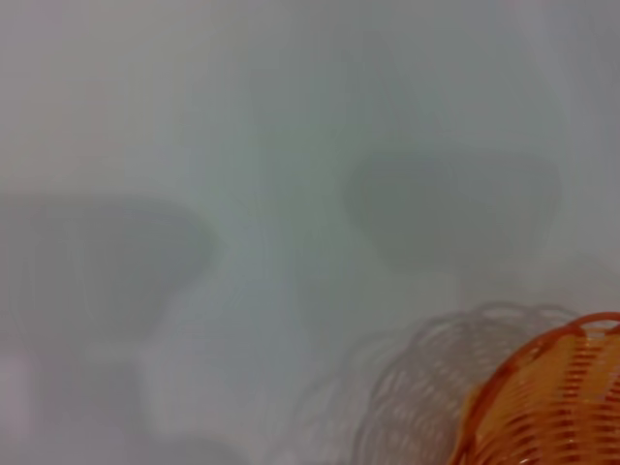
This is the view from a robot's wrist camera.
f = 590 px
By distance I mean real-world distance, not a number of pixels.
Pixel (224, 235) lies at a distance from pixel (523, 270) of about 6.0 inches.
In camera coordinates, pixel (255, 416) has a depth of 10.6 inches.
Pixel (255, 416) lies at a distance from pixel (369, 280) of about 3.3 inches.
Pixel (369, 280) is at a depth of 11.5 inches.
The 3D distance between pixel (203, 371) and pixel (50, 363) comes to 2.6 inches.
Seen from the camera, pixel (523, 270) lies at a depth of 11.9 inches.
In this image, the depth of pixel (50, 363) is roughly 10.3 inches.
